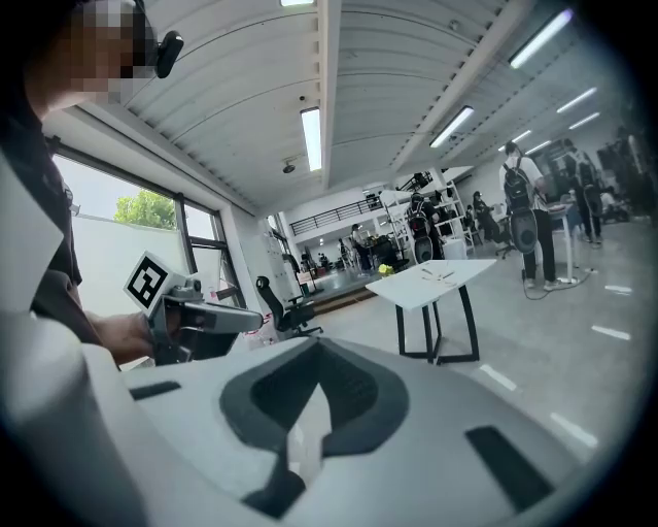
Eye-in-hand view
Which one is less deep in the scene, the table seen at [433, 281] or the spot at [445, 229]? the table seen at [433, 281]
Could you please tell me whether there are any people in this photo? Yes, there are several people in the photo.
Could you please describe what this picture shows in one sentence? A wide-angle view from a gripper shows a bright, spacious indoor workspace with people standing about, tables, an office chair and large windows on the left.
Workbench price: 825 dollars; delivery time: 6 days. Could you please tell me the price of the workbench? 825 dollars
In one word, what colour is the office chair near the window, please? Black
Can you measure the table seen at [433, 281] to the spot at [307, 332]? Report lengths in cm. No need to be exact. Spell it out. one hundred eighty-eight centimetres
